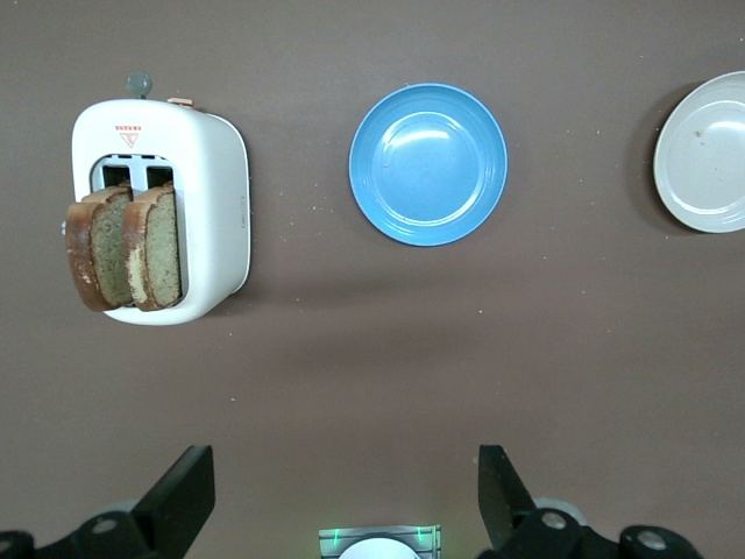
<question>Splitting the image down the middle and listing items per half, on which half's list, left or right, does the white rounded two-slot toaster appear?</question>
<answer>Left.</answer>
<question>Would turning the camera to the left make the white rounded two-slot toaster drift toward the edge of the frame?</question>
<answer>No.</answer>
